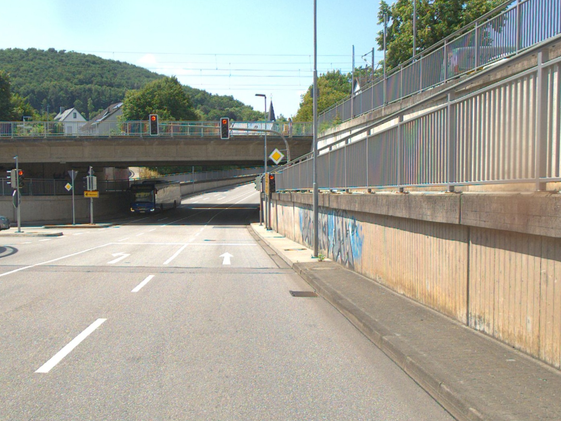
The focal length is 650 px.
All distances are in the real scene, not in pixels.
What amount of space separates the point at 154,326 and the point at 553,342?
15.9 feet

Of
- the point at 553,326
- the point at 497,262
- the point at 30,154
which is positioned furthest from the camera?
the point at 30,154

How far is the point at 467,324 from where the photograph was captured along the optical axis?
7.89 meters

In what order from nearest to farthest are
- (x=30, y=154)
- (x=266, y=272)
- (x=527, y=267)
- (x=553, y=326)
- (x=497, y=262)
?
(x=553, y=326) < (x=527, y=267) < (x=497, y=262) < (x=266, y=272) < (x=30, y=154)

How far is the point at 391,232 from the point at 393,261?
474 mm

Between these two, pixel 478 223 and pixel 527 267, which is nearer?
pixel 527 267

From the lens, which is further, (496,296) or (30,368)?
(496,296)

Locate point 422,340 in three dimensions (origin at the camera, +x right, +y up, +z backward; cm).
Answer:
(153, -133, -710)

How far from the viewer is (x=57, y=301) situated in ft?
34.8

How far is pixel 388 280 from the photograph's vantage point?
11.7 meters

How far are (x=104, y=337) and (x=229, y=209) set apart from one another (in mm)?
64941

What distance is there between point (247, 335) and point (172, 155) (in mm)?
46513

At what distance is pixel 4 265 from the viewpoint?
659 inches

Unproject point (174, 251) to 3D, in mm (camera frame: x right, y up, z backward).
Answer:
(-3848, -1409, -23494)

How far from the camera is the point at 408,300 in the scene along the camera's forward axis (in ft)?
32.7

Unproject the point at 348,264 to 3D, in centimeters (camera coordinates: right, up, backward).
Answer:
(160, -123, -1557)

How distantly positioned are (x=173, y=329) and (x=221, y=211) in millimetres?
61280

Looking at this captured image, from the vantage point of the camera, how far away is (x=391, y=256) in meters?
11.4

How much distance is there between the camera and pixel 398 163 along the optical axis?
1123cm

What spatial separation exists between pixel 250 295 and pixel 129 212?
56.6 m

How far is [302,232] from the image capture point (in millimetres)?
25015

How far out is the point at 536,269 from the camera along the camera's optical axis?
618 cm

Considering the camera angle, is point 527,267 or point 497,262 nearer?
point 527,267
